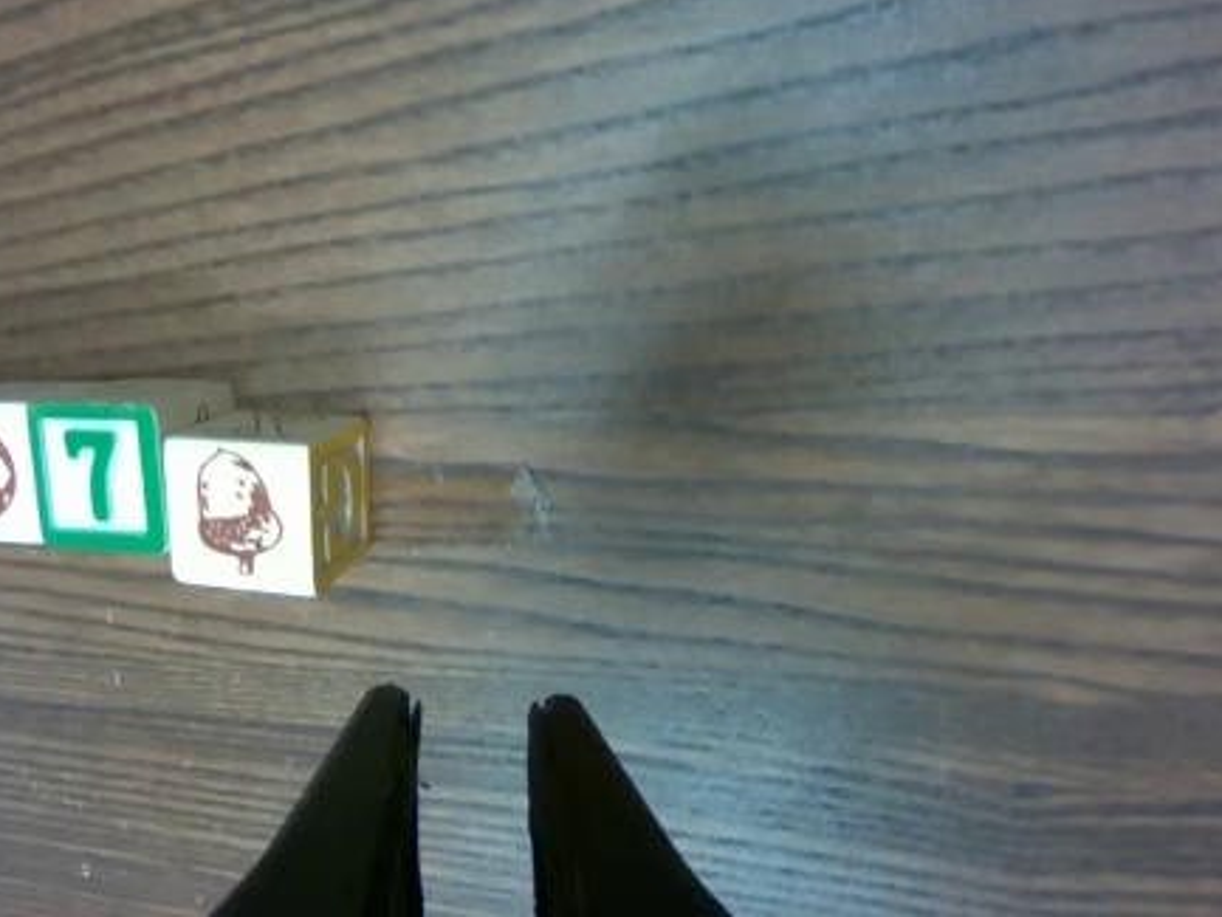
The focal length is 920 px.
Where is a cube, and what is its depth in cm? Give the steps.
Pixel: (269, 475)
Edge pixels: (167, 505), (371, 505)
Apparent span = 371 − 167 = 204 px
Actual span ≈ 4.0 cm
Distance from the camera = focal length × actual span / apparent span = 920 × 4.0 / 204 = 18.0 cm
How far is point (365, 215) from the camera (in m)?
0.19
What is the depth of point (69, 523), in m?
0.18
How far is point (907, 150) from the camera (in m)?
0.16
